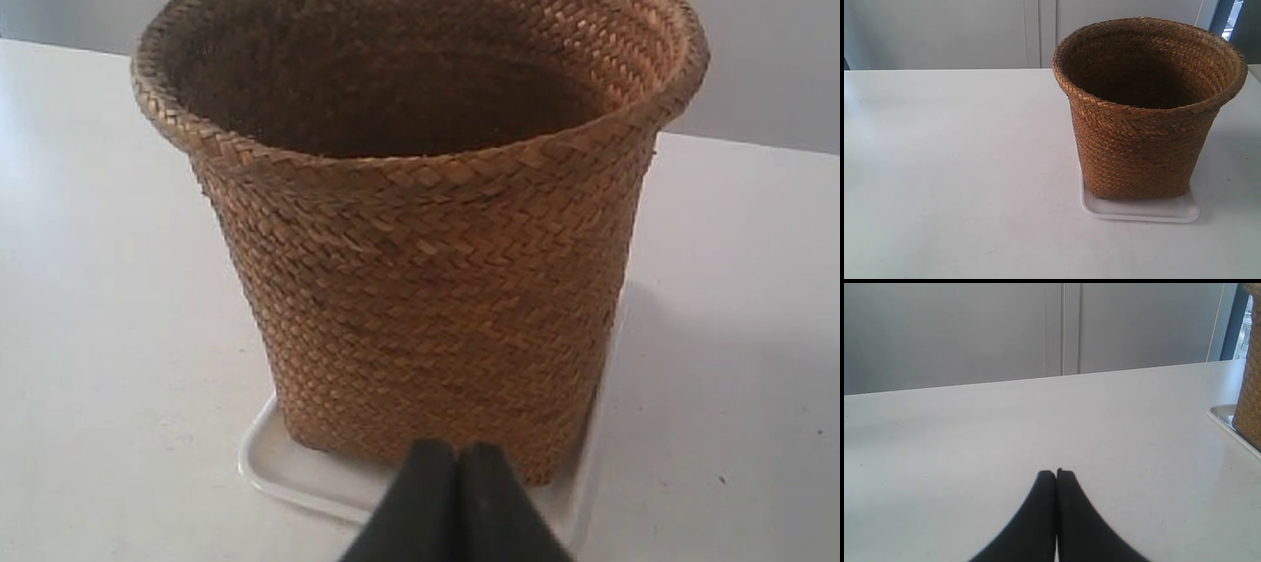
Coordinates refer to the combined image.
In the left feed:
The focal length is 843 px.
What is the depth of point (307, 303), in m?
0.386
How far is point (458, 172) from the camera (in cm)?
30.1
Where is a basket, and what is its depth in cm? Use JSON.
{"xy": [425, 234], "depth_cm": 33.5}
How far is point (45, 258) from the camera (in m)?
0.645
